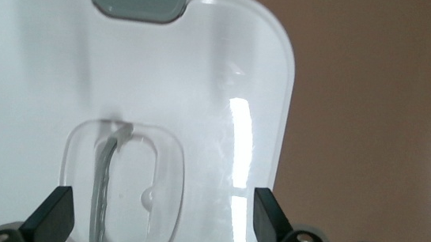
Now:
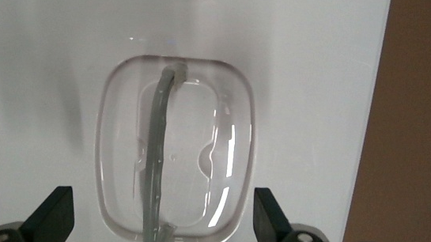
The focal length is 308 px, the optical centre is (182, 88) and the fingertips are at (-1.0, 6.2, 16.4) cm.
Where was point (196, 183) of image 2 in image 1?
[139, 215]
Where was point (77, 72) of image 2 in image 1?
[46, 130]
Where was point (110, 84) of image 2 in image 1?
[71, 139]
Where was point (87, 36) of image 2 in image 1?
[53, 103]
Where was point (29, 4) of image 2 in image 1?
[9, 78]
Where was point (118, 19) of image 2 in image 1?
[78, 91]
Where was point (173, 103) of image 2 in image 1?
[121, 156]
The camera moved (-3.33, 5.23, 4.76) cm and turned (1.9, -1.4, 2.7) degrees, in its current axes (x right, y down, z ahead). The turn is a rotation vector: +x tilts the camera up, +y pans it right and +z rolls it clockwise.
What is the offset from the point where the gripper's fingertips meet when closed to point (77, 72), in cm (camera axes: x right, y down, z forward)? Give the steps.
Same point in image 1: (46, 130)
Lens distortion: small
With the camera's turn undone = (46, 130) rotated by (-1.9, 1.4, -2.7) degrees = (57, 146)
Disparity in y = 146 - 72 = 74 px
Pixels from centre = 146 - 88 = 58 px
Depth = (focal length * move down - pixels from centre * move ahead) / disparity = (308 * 5.23 - 58 * 4.76) / 74 = (1610.84 - 276.08) / 74 = 1334.76 / 74 = 18.0 cm
Right of the camera = (x - centre x) * depth / focal length = (77 - 182) * 18.0 / 308 = -6.1 cm
Down from the camera = (y - centre y) * depth / focal length = (72 - 88) * 18.0 / 308 = -0.9 cm
Offset = (right, down, depth) - fingertips = (-6.1, -0.9, 18.0) - (-1.0, 6.2, 16.4) = (-5.1, -7.1, 1.6) cm
Between the fingers? no
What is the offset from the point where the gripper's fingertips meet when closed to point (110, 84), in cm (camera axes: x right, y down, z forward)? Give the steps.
Same point in image 1: (71, 139)
Lens distortion: small
With the camera's turn undone = (71, 139) rotated by (-1.9, 1.4, -2.7) degrees = (82, 154)
Disparity in y = 154 - 84 = 70 px
Pixels from centre = 154 - 88 = 66 px
Depth = (focal length * move down - pixels from centre * move ahead) / disparity = (308 * 5.23 - 66 * 4.76) / 70 = (1610.84 - 314.16) / 70 = 1296.68 / 70 = 18.5 cm
Right of the camera = (x - centre x) * depth / focal length = (110 - 182) * 18.5 / 308 = -4.3 cm
Down from the camera = (y - centre y) * depth / focal length = (84 - 88) * 18.5 / 308 = -0.2 cm
Offset = (right, down, depth) - fingertips = (-4.3, -0.2, 18.5) - (-1.0, 6.2, 16.4) = (-3.3, -6.4, 2.1) cm
Between the fingers? no
